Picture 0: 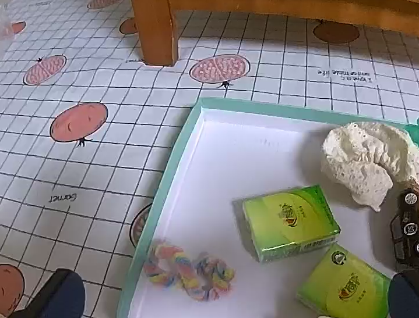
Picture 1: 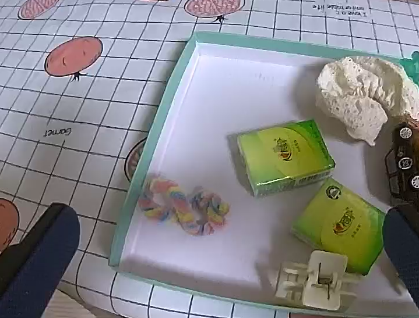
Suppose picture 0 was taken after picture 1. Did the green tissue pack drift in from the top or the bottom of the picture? The top
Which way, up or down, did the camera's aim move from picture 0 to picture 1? Down
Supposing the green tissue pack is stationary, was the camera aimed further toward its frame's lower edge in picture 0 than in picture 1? No
